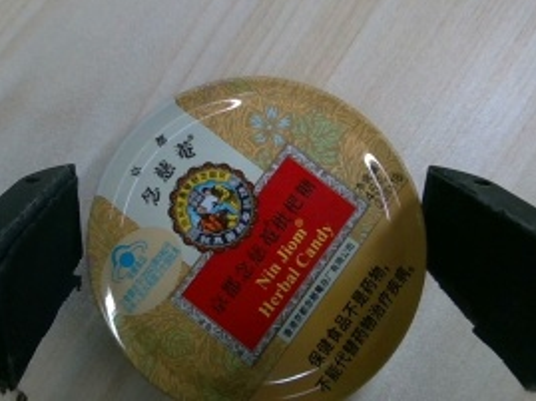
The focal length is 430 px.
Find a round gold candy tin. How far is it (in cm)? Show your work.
Position in the image: (256, 232)
Opposite edges: (88, 238), (423, 238)
Apparent size = 423 − 88 = 335 px
Actual size ≈ 6.9 cm
Depth = focal length × actual size ÷ apparent size = 430 × 6.9 ÷ 335 = 8.9 cm
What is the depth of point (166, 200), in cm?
8.9
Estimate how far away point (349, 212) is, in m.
0.09
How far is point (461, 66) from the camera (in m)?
0.12
